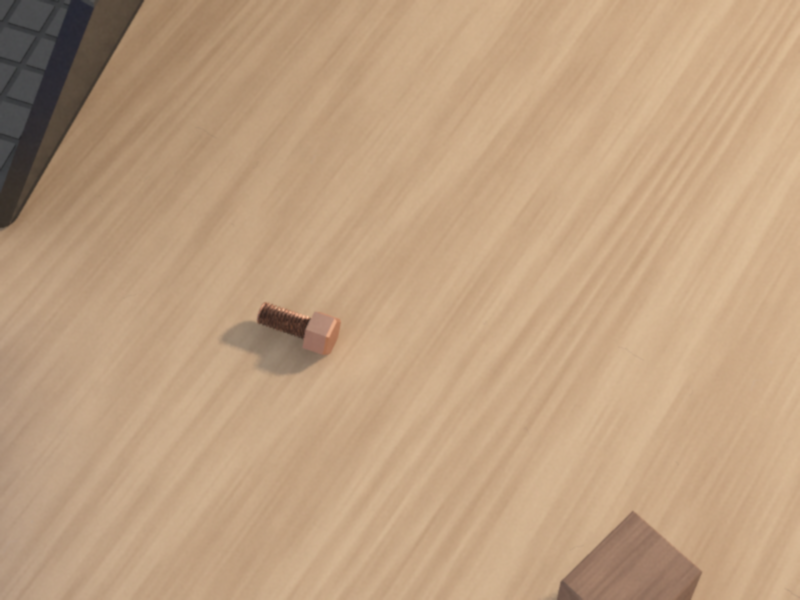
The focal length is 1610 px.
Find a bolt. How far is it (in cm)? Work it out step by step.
Position in the image: (302, 327)
Edge pixels: (258, 312), (337, 338)
Apparent size = √((337 - 258)² + (338 - 312)²) = 83 px
Real size ≈ 3.4 cm
Depth = focal length · real size / apparent size = 1610 · 3.4 / 83 = 66.0 cm
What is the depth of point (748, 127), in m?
0.716
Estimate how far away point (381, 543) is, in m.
0.620
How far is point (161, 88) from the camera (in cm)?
73.2
